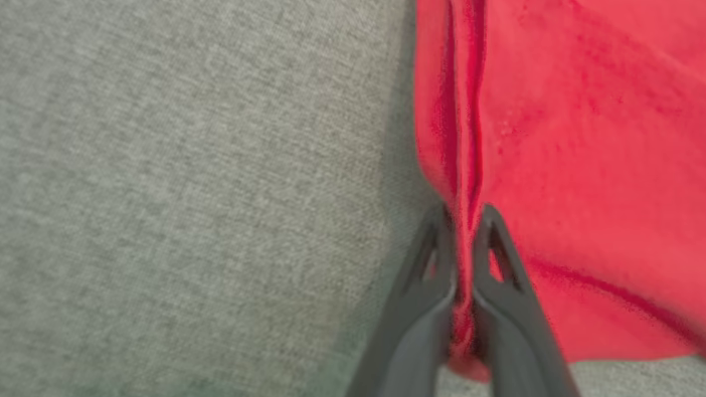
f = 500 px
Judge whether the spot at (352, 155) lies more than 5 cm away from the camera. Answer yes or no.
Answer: yes
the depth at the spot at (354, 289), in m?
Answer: Roughly 0.113 m.
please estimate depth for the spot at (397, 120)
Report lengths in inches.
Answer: 4.8 in from the camera.
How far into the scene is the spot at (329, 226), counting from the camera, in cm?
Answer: Depth: 11.4 cm.
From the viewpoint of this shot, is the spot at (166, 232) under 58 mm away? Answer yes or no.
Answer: no
